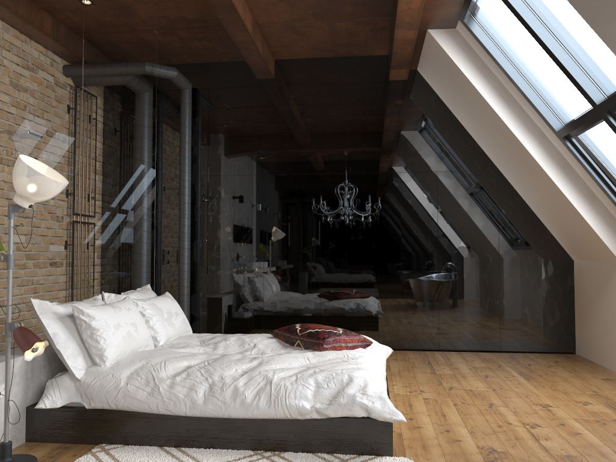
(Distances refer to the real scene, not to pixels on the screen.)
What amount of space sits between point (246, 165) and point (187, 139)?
738mm

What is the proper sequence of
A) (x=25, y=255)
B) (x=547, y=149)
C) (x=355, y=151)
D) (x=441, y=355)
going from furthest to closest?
(x=355, y=151) → (x=441, y=355) → (x=547, y=149) → (x=25, y=255)

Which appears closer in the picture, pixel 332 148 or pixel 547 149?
pixel 547 149

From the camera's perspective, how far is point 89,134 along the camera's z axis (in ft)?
13.7

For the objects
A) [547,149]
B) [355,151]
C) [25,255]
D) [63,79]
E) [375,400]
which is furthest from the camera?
[355,151]

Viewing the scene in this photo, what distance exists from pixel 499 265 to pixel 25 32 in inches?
194

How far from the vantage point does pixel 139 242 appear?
5.08 meters

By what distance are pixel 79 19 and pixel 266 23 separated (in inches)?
74.3

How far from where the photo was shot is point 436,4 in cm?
451

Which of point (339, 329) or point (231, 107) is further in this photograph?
point (231, 107)

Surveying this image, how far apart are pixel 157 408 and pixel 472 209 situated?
4196 millimetres

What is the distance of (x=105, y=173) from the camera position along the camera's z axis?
174 inches

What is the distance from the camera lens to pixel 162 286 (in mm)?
6330

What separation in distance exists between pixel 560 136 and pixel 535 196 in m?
1.04

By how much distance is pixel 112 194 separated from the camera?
4.54m

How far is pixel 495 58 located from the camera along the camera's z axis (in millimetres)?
4658

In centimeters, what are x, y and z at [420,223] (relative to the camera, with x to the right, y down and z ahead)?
(127, -8, 601)

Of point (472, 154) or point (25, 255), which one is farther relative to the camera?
point (472, 154)

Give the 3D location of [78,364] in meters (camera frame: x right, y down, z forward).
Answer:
(-1.34, 0.78, 3.11)

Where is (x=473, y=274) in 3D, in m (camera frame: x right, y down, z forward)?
(1.84, 0.48, 5.92)

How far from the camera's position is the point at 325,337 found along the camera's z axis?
12.2ft

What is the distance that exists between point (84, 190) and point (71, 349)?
1431 mm

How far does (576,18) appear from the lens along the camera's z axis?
344 cm
